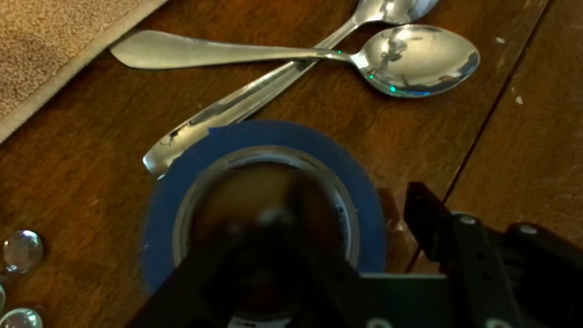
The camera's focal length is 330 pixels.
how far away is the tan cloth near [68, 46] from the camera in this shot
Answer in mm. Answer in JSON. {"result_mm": 173}
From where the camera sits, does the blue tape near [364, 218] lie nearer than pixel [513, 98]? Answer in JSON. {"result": true}
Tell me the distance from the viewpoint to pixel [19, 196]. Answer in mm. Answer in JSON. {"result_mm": 163}
